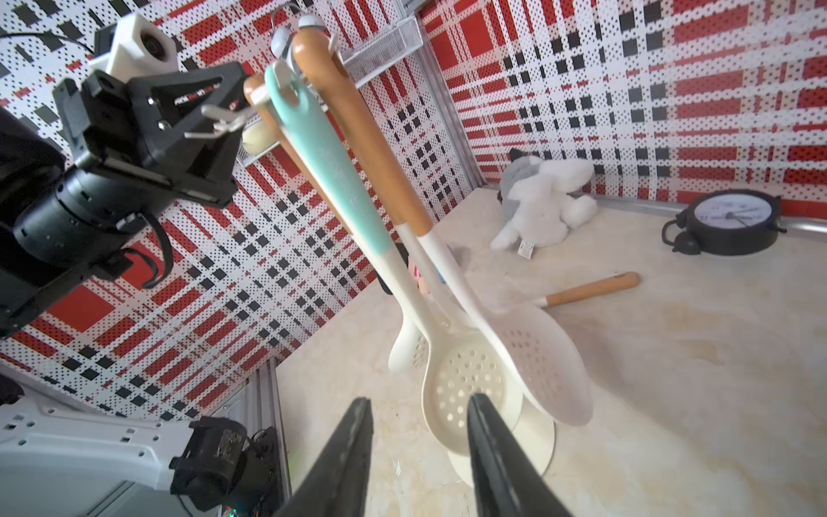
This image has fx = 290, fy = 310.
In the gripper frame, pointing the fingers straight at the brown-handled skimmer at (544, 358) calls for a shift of 11.3 cm right and 10.6 cm down.
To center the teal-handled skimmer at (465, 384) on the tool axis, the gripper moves 4.5 cm right and 13.4 cm down.
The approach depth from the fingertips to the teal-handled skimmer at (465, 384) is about 12.9 cm.
